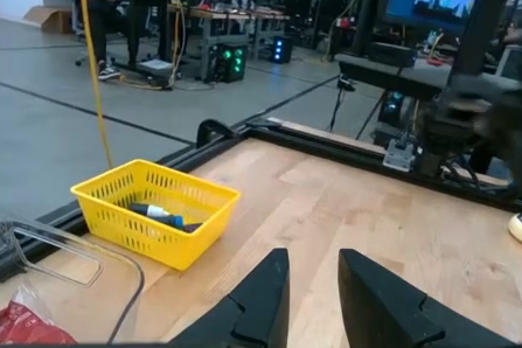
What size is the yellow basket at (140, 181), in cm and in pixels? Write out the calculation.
Real size ≈ 15.9 cm
Edges: (87, 181), (220, 235)
Size in the image = √((220 − 87)² + (235 − 181)²) = 144 px
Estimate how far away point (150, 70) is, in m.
4.118
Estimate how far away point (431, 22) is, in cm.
104.9
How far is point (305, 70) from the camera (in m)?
5.649
